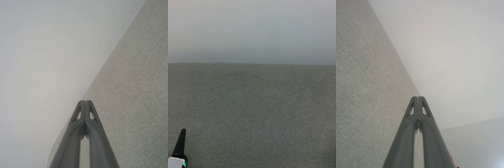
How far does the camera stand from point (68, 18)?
1.688ft

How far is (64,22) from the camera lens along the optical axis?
0.520 meters

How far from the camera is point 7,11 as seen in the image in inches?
17.33

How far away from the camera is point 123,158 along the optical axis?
17.8 centimetres

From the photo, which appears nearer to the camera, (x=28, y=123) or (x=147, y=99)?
(x=147, y=99)

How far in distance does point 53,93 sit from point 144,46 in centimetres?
53.6

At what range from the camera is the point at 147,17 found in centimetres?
29.1

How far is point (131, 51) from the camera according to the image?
0.288 m

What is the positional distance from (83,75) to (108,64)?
0.913 ft

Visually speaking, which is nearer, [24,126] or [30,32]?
[30,32]

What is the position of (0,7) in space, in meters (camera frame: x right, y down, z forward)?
(-0.289, -0.265, 0.424)

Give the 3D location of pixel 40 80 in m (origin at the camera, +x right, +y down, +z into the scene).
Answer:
(-0.227, -0.016, 0.634)

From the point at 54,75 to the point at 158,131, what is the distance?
55.1cm

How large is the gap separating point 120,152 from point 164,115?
0.298 ft

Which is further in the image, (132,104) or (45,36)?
(45,36)

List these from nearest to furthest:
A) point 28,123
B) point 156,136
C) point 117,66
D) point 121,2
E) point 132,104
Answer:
point 156,136, point 132,104, point 117,66, point 121,2, point 28,123

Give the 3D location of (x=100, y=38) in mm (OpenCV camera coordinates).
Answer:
(74, -208, 562)

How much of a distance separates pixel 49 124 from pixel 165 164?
0.747m

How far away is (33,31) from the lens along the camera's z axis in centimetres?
52.0

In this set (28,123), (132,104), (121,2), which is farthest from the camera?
(28,123)

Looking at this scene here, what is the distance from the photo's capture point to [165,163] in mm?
128

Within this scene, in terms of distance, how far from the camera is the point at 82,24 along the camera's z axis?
1.734ft

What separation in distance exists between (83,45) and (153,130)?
490mm
